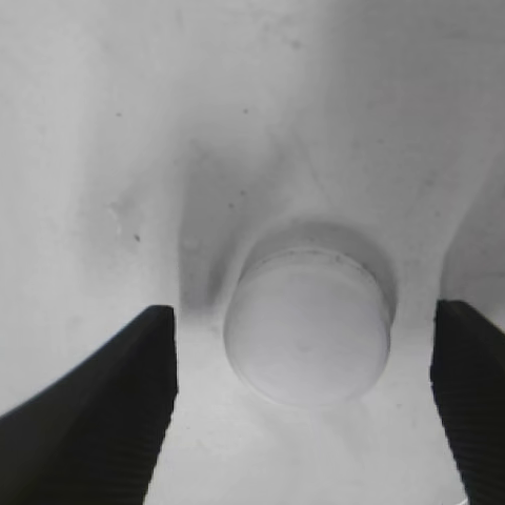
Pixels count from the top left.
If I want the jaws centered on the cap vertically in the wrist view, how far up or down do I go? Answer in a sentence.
The up/down move of the end effector in its own frame that lines it up with the cap is 0.005 meters up.
